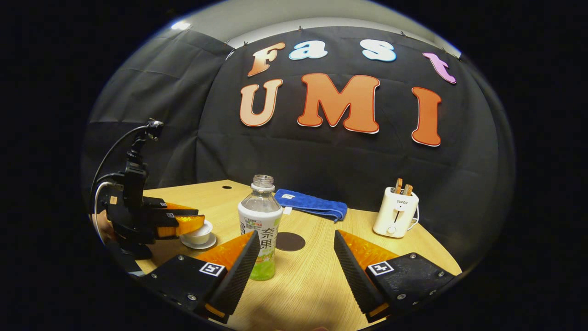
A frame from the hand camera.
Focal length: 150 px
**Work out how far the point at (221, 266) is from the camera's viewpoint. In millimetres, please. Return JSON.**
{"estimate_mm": 64}

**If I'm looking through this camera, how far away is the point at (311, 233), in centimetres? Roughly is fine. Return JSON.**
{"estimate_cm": 38}

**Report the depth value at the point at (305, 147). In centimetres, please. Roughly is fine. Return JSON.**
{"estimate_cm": 62}

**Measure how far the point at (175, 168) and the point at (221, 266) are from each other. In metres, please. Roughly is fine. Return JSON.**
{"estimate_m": 1.02}

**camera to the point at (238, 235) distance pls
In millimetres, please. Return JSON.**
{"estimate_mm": 325}

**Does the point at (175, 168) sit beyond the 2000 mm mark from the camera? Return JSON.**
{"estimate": false}

